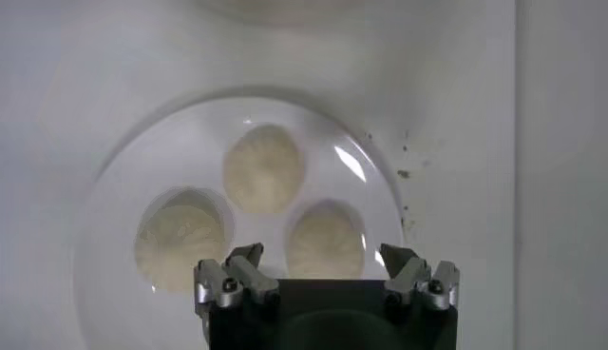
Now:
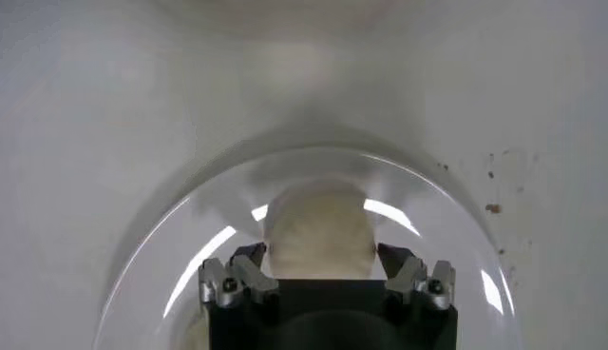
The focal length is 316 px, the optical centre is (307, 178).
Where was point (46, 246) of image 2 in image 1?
[57, 141]
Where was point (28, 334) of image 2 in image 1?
[33, 203]
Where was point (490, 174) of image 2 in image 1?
[404, 148]
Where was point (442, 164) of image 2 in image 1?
[367, 133]
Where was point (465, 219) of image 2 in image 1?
[376, 173]
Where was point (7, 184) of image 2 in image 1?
[38, 91]
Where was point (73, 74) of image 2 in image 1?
[101, 21]
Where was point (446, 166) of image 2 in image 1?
[370, 136]
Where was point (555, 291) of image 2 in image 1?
[445, 247]
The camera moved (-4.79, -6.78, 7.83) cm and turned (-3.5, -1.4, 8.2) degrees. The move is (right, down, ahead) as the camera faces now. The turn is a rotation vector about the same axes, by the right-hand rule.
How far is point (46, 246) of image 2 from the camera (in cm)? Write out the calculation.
Same point in image 1: (57, 141)
Lens distortion: small
Corrected for the turn = (57, 141) rotated by (3.5, 1.4, -8.2) degrees = (64, 157)
Shift in y = 157 − 246 = -89 px
Pixels from centre = 157 − 178 = -21 px
Depth = (focal length × move down − pixels from centre × move ahead) / shift = (316 × (-6.78) − (-21) × 7.83) / (-89) = (-2142.48 − (-164.43)) / (-89) = -1978.05 / (-89) = 22.2 cm
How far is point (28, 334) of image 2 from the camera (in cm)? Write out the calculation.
Same point in image 1: (33, 203)
Lens distortion: small
Corrected for the turn = (33, 203) rotated by (3.5, 1.4, -8.2) degrees = (53, 221)
Shift in y = 221 − 334 = -113 px
Pixels from centre = 221 − 178 = 43 px
Depth = (focal length × move down − pixels from centre × move ahead) / shift = (316 × (-6.78) − 43 × 7.83) / (-113) = (-2142.48 − 336.69) / (-113) = -2479.17 / (-113) = 21.9 cm
